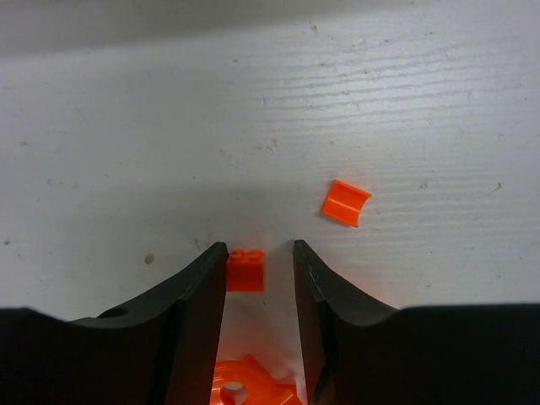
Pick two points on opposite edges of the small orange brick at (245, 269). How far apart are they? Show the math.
Real span: about 1.9 cm
Endpoints: (245, 251), (245, 292)
Span in pixels = 292 - 251 = 41 px
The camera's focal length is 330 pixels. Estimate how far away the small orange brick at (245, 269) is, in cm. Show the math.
Distance from the camera = focal length * real span / span in pixels = 330 * 1.9 / 41 = 15.3 cm
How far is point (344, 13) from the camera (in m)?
0.138
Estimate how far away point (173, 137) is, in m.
0.149
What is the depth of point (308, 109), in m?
0.145
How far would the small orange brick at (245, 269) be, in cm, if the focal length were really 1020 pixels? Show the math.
Distance from the camera = focal length * real span / span in pixels = 1020 * 1.9 / 41 = 47.3 cm
